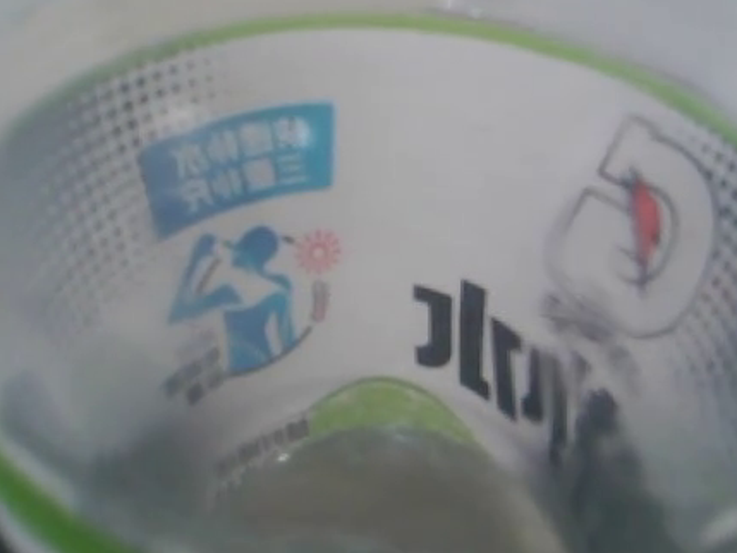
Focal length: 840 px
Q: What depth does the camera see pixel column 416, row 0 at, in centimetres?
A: 36.0
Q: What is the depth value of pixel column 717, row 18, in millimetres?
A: 311
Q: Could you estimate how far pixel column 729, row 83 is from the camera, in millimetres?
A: 286
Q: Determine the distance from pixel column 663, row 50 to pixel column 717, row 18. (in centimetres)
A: 2.7
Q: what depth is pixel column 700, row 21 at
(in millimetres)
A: 313
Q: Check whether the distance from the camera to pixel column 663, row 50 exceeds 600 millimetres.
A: No
